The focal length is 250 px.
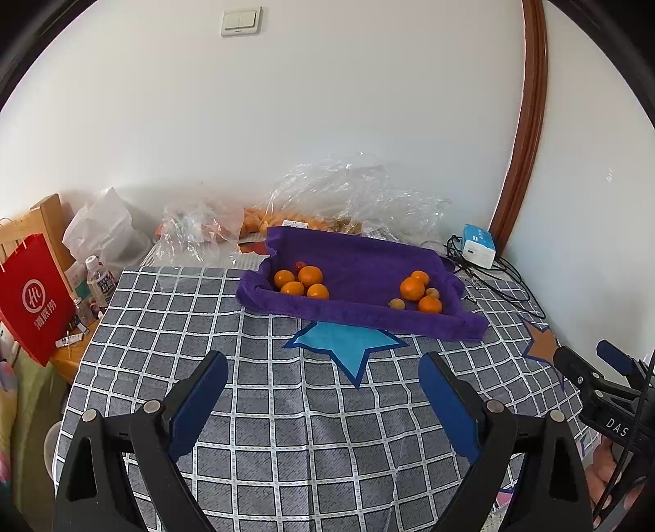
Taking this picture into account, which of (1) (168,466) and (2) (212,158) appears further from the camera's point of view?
(2) (212,158)

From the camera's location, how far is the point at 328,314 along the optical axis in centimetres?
35.7

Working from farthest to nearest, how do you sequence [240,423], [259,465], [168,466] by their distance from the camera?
[240,423], [259,465], [168,466]

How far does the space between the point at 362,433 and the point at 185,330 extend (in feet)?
0.88

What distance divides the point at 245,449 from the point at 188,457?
0.06 m

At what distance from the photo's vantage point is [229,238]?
432 millimetres

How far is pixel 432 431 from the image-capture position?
23.8 cm

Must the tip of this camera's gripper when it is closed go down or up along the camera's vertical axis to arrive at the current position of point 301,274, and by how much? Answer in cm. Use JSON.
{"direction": "up", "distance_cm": 5.0}

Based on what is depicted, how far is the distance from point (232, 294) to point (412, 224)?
0.45 metres

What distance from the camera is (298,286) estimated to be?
378 millimetres

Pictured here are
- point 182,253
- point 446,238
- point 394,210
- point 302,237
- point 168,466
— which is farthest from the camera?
point 446,238

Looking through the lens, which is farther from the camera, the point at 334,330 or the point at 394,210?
the point at 394,210

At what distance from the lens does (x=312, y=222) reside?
1.755ft

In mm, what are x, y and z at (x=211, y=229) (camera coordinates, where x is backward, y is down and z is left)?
(-444, -106, 215)

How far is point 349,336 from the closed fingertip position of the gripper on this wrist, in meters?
0.23

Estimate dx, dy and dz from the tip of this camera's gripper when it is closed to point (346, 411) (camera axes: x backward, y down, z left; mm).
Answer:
(-129, 109, -26)

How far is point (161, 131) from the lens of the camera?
1.433 ft

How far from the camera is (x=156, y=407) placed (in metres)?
0.06

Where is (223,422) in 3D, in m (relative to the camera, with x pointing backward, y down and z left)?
(-0.225, 0.148, 0.107)

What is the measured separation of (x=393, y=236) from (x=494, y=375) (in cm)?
35.6

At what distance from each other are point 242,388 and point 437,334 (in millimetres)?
289

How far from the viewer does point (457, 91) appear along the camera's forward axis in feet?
1.42

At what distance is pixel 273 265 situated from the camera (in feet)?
1.34

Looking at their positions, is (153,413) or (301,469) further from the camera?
(301,469)

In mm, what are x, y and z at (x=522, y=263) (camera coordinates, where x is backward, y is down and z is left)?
(-583, -62, -601)

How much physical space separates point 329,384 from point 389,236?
0.36 meters

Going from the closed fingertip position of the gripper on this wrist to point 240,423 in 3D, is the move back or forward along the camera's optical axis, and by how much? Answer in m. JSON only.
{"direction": "forward", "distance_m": 0.098}
